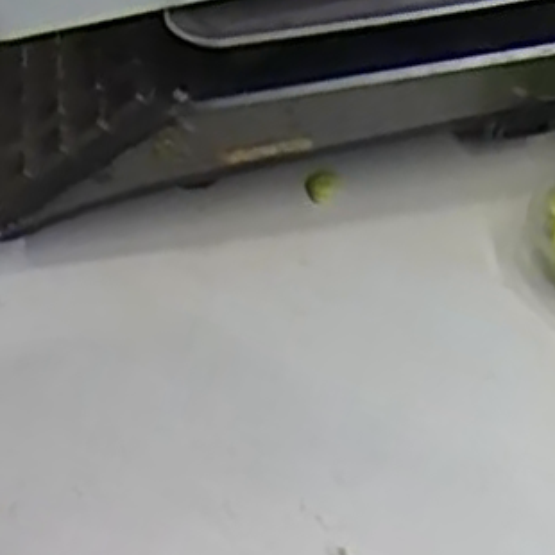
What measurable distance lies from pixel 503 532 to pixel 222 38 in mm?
245

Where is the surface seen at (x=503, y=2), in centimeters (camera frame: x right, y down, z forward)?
(10.3, -12.5, 53.2)

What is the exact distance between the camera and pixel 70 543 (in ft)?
1.727

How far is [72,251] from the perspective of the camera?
62.7 cm

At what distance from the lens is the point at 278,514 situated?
52.6 centimetres

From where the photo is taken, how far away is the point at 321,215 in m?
0.626

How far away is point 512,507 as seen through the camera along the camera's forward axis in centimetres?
51.9

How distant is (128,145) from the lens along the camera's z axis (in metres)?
0.562

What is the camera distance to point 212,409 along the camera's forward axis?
561 mm

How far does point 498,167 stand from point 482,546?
0.696ft

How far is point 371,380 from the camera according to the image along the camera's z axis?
1.848 feet

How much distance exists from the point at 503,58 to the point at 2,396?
0.286 m

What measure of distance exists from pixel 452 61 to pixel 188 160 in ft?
0.435

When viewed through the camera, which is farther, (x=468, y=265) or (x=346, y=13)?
(x=468, y=265)

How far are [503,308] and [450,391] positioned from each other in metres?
0.055

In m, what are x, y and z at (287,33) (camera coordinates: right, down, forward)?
(0.004, -0.109, 0.526)

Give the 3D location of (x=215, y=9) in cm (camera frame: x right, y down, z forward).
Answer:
(-2.8, -12.0, 52.7)

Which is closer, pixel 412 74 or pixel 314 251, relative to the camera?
pixel 412 74

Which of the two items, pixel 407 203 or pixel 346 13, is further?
pixel 407 203

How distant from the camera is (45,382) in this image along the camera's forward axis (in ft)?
1.901

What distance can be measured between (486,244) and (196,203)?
15.4 cm
